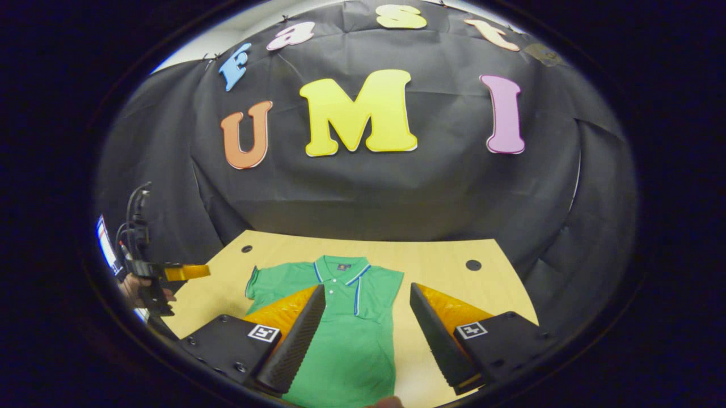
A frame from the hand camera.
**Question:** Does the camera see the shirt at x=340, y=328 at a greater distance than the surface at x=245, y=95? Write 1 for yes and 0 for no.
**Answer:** 0

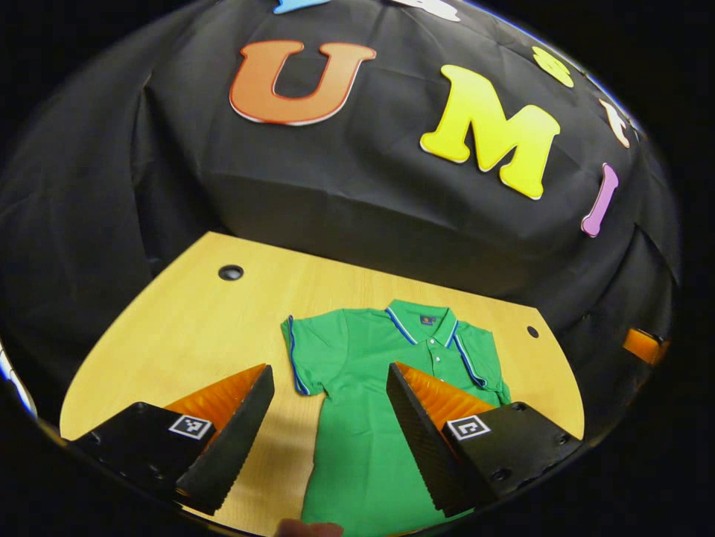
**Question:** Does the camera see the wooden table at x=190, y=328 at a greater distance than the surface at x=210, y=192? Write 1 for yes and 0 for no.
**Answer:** 0

